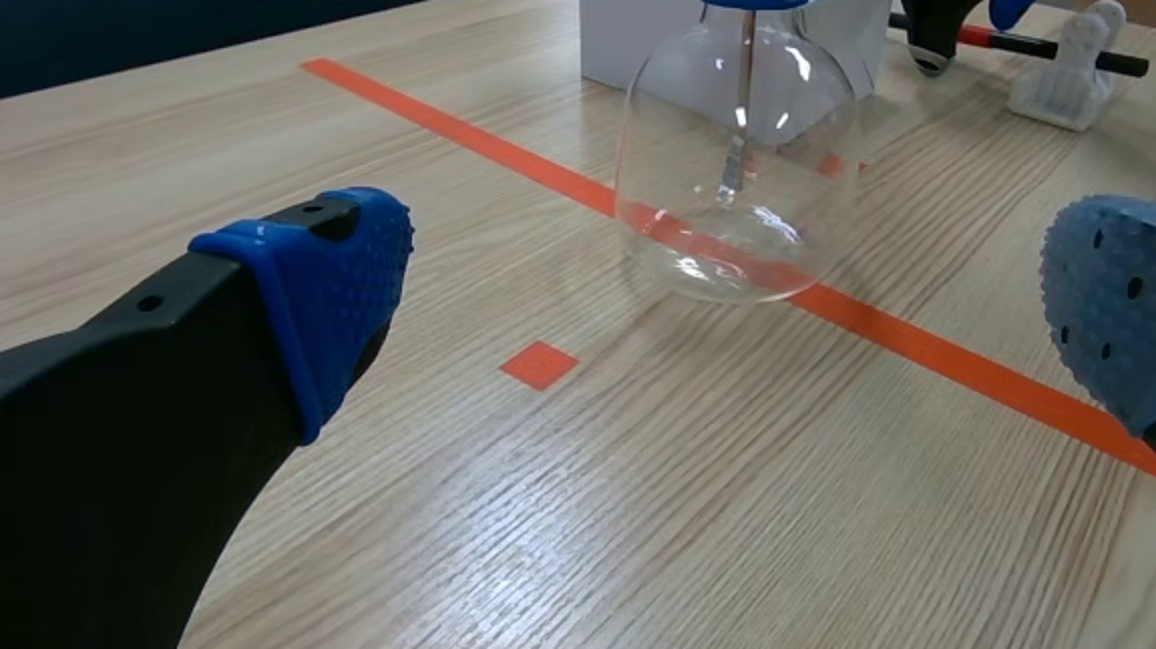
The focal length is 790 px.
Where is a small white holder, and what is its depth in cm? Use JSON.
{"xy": [1066, 91], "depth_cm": 47.5}
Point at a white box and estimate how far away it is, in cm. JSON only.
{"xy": [640, 1], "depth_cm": 45.2}
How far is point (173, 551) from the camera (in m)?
0.073
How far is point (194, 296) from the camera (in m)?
0.075
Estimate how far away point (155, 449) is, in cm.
7.0
